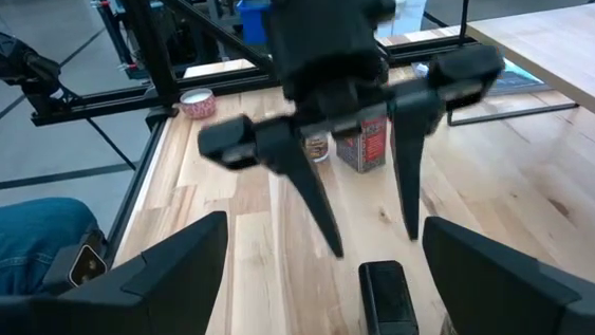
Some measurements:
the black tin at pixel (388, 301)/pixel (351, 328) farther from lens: pixel (351, 328)
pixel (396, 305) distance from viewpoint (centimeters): 22.2
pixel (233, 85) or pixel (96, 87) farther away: pixel (96, 87)
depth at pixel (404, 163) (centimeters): 19.7
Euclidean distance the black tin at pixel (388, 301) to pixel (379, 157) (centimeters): 25.1
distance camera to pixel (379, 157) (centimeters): 45.0
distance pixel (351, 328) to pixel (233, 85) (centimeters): 52.5
